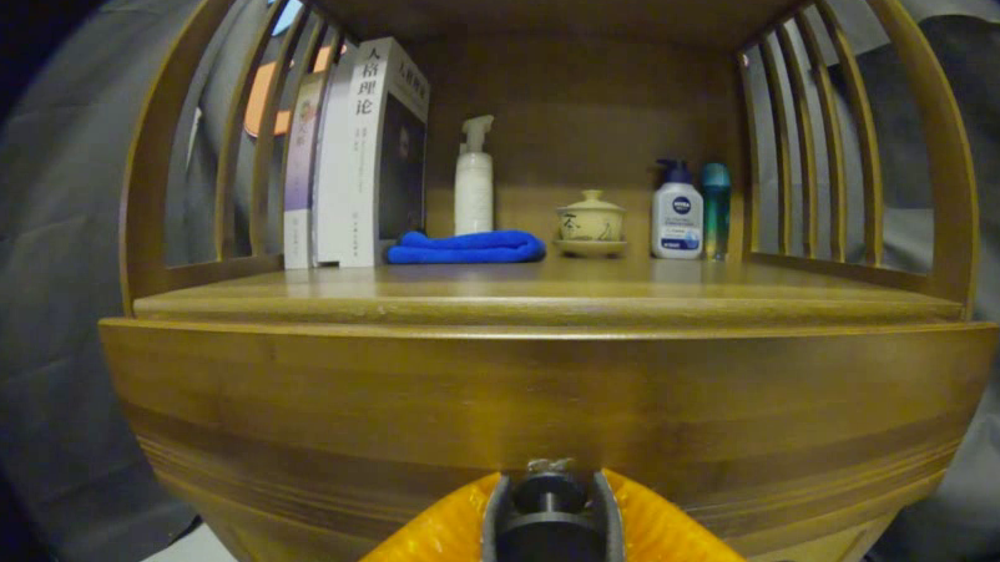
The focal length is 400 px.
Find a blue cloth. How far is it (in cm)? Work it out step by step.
Location: (489, 246)
Opposite edges: (390, 248), (544, 246)
Span in the image = √((544 - 390)² + (248 - 246)²) = 154 px
Real span ≈ 14.1 cm
Depth = focal length · real span / span in the image = 400 · 14.1 / 154 = 36.6 cm
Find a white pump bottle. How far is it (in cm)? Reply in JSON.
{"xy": [473, 177], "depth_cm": 42.6}
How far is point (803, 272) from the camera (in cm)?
33.4
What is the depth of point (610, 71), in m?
0.434
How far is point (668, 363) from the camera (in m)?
0.145
